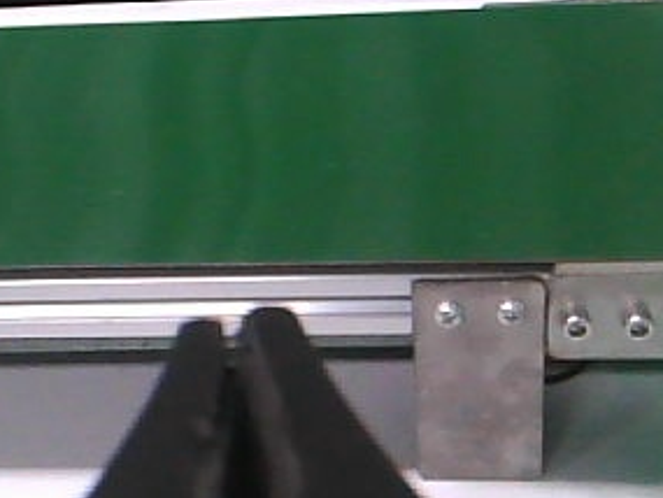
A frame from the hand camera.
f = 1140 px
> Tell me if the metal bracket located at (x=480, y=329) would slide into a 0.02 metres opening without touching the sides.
Nope
